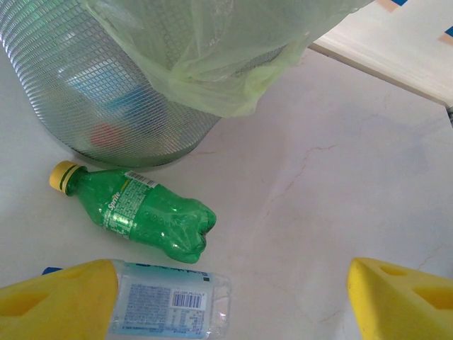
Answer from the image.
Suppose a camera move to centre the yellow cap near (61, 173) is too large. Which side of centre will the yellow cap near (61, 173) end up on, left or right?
right
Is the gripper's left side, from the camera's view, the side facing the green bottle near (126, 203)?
yes
